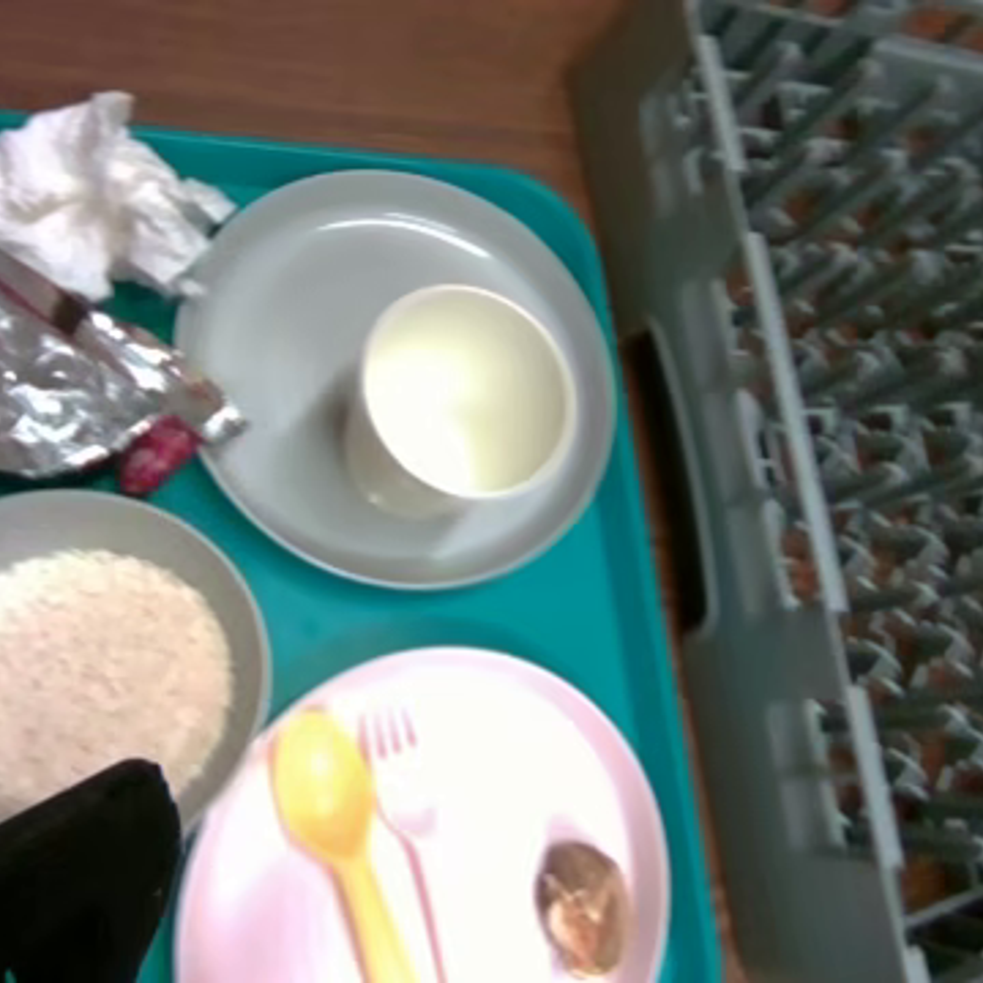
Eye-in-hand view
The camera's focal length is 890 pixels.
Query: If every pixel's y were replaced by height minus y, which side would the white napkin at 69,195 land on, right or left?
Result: Left
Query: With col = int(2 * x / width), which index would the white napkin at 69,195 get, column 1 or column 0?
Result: Column 0
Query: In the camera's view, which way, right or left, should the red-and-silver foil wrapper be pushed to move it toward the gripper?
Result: Right
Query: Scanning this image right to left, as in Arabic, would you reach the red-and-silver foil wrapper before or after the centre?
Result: After
